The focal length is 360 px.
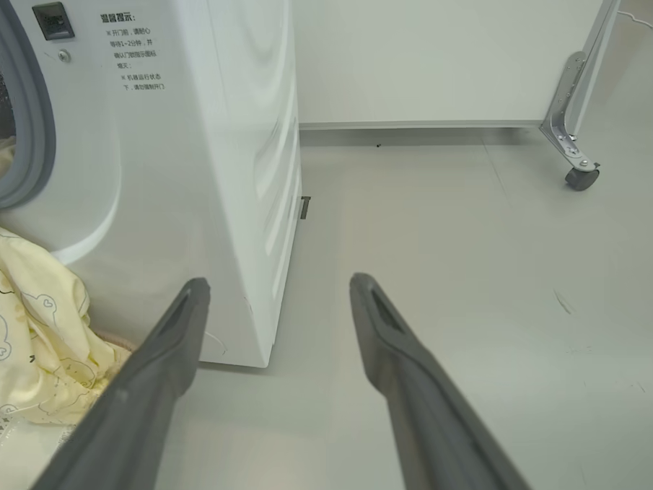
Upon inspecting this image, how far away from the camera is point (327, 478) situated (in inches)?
17.40

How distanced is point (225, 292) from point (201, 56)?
24.1 cm

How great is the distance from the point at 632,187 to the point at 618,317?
1.322 ft

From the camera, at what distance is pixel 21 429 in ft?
1.540

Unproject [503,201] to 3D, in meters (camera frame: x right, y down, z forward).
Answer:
(0.381, -0.094, 0.822)

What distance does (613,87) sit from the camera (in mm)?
1208

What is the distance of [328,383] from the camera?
1.729 feet

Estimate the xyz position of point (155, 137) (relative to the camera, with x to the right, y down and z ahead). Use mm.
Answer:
(-125, -79, 249)

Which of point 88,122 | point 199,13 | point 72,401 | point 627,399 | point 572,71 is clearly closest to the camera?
point 199,13

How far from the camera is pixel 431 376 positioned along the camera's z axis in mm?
74

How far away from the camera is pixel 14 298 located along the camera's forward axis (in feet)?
1.168

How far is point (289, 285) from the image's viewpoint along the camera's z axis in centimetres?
65.3

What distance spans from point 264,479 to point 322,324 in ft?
0.774

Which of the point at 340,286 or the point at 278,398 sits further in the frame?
the point at 340,286

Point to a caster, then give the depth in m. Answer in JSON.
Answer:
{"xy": [581, 177], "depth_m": 0.844}

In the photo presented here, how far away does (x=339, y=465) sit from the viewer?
0.454 metres

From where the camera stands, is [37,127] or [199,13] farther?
[37,127]

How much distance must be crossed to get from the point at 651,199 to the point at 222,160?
3.138ft
